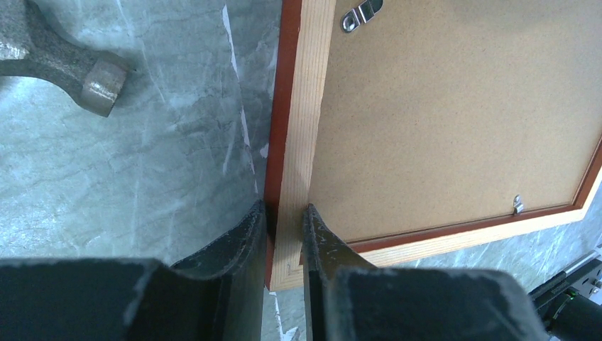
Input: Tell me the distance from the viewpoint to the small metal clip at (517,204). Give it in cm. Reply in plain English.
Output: Somewhere near 24.6 cm.
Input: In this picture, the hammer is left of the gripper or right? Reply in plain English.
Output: It's left for the hammer.
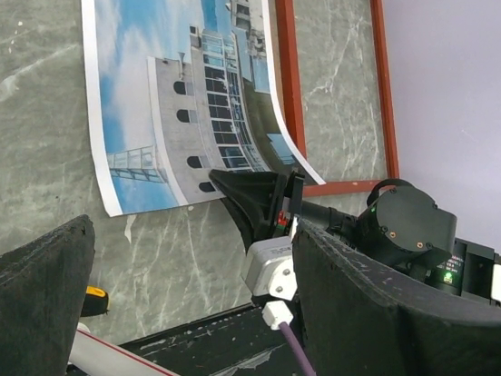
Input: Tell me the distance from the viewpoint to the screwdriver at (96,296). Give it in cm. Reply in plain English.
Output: Somewhere near 36.3 cm.
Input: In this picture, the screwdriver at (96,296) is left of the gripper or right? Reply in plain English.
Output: It's left for the screwdriver at (96,296).
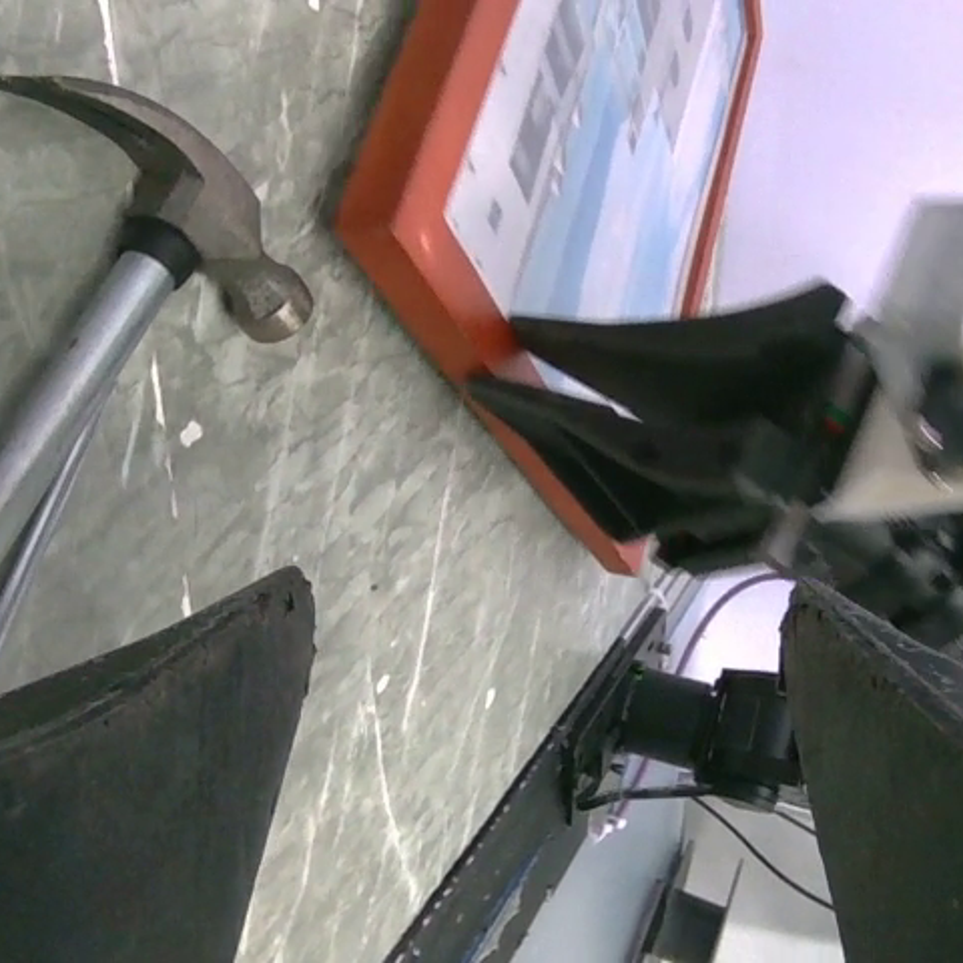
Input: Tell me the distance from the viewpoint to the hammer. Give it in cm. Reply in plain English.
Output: Somewhere near 18.7 cm.
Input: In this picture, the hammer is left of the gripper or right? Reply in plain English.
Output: It's left for the hammer.
